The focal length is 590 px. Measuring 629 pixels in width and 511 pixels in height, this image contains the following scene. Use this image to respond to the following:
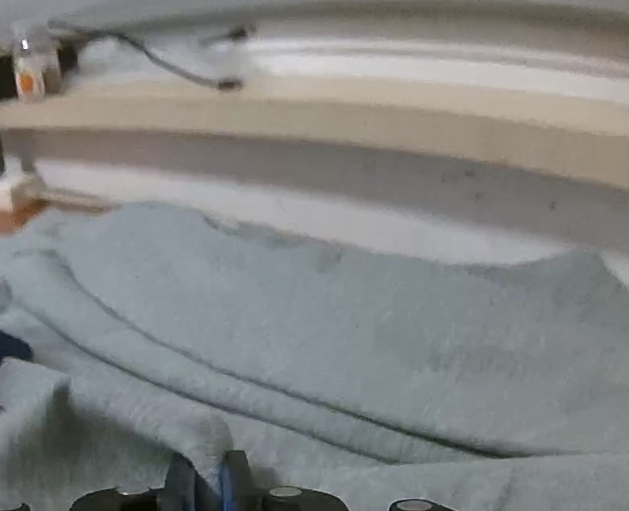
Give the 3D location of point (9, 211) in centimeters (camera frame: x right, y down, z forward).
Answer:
(-32.3, -5.4, 57.2)

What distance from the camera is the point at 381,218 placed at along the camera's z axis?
1.369 feet

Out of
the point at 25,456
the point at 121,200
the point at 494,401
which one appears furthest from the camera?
the point at 121,200

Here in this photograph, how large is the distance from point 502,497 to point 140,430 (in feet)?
0.381

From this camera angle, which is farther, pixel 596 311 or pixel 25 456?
pixel 596 311

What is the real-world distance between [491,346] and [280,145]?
0.239m

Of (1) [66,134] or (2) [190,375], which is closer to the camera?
(2) [190,375]

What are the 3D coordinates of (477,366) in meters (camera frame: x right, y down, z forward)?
(0.077, 0.049, 0.265)

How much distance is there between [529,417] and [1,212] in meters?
0.562

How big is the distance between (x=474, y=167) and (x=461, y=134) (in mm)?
49

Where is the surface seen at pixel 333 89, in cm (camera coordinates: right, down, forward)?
(1.6, -11.8, 41.1)

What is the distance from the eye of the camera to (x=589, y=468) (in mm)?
189

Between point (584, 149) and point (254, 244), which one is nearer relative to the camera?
point (584, 149)

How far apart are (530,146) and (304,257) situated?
160 millimetres

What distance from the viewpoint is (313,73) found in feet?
1.647

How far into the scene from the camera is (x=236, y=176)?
48.4 centimetres

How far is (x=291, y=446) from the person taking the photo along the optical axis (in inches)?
8.61

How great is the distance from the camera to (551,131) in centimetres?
29.1

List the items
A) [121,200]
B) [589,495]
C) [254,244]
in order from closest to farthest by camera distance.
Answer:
[589,495] → [254,244] → [121,200]

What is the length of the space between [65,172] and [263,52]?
10.54 inches

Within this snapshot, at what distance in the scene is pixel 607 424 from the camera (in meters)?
0.221

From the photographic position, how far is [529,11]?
0.377 meters

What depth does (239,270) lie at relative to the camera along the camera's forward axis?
1.203 feet
